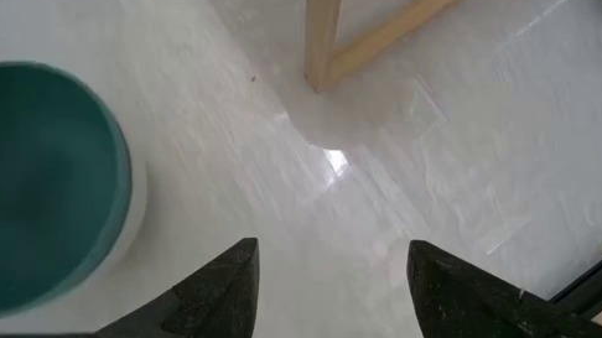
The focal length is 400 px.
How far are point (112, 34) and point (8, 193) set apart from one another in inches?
6.23

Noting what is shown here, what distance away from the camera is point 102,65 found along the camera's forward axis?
339 mm

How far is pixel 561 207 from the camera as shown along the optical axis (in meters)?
0.297

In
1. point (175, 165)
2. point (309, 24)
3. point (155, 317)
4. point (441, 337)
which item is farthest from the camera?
point (175, 165)

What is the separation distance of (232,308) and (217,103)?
26.9 cm

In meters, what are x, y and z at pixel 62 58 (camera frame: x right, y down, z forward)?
(-0.203, -0.093, 0.341)

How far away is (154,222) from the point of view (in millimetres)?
304

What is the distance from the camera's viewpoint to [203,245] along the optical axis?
11.77 inches

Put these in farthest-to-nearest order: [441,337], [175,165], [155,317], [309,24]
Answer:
[175,165] → [309,24] → [441,337] → [155,317]

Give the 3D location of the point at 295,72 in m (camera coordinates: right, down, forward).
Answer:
(-0.005, -0.078, 0.331)

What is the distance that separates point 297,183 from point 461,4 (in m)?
0.203

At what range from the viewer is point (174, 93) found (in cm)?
33.2

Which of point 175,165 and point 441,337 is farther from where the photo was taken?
point 175,165

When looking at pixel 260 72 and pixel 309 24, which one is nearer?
pixel 309 24

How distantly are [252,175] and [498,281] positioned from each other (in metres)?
0.248

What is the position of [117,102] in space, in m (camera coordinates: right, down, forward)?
(-0.152, -0.055, 0.330)

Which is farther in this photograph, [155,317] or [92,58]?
[92,58]

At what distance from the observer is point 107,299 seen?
11.35 inches

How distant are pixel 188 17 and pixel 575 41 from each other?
0.321 metres

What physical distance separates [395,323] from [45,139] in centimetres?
27.6

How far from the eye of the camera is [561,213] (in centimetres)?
29.6

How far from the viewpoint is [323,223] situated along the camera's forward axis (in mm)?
301

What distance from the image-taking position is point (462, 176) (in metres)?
0.305
